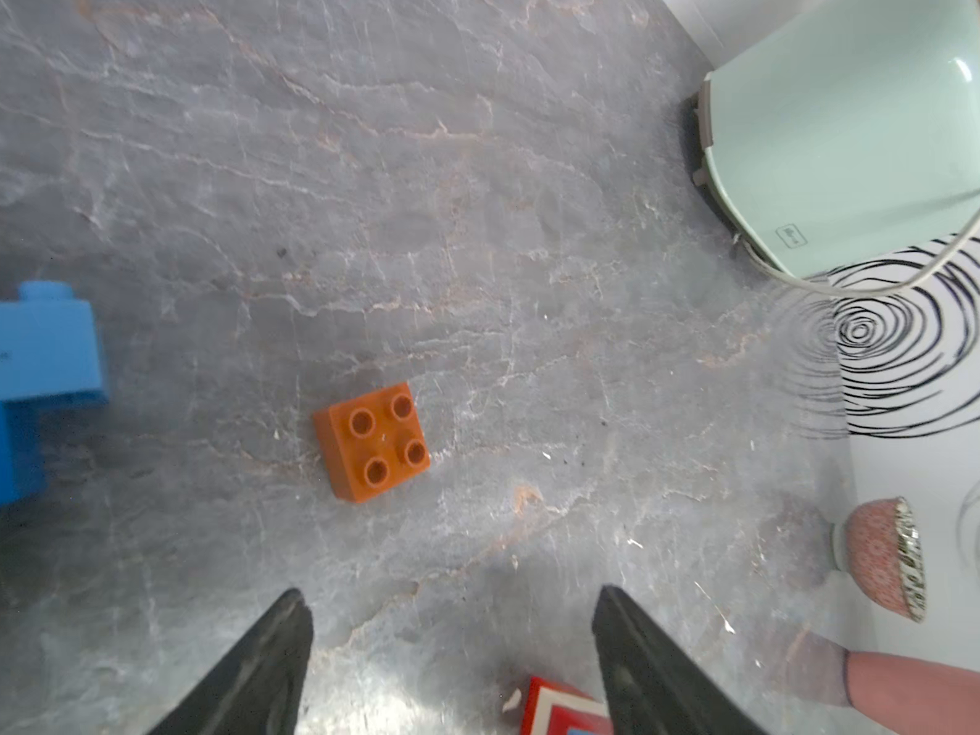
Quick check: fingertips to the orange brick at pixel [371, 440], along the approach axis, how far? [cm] 5 cm or so.
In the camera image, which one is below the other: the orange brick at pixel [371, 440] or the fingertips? The fingertips appear below the orange brick at pixel [371, 440] in the camera image.
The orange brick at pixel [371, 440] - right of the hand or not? No.
